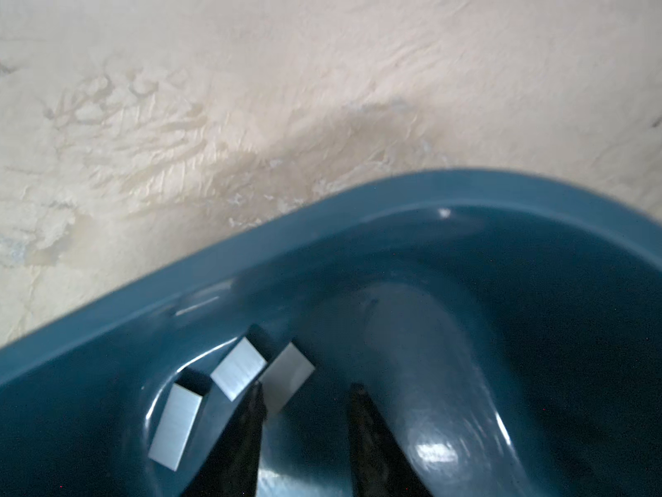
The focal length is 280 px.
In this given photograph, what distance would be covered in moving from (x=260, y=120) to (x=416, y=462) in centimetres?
13.3

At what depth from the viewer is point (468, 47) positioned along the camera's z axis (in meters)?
0.114

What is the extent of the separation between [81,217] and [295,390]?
11.2cm

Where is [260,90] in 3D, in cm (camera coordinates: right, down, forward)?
(-3.0, -6.1, 11.3)

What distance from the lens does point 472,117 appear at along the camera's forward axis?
0.370 feet

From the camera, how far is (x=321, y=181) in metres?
0.111

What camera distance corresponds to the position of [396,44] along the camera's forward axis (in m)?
0.114

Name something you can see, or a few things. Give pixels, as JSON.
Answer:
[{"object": "tray", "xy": [343, 202]}]

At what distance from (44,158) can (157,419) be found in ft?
0.379

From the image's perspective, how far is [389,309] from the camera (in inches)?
4.03

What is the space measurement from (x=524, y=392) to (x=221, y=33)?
0.170 m

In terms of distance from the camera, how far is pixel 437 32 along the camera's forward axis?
0.376 feet

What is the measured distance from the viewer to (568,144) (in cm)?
11.2

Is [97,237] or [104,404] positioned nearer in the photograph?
[104,404]

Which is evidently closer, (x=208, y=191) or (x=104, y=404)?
(x=104, y=404)

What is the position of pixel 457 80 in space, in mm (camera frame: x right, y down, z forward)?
(49, -61, 113)

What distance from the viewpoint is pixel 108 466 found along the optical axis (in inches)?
3.69
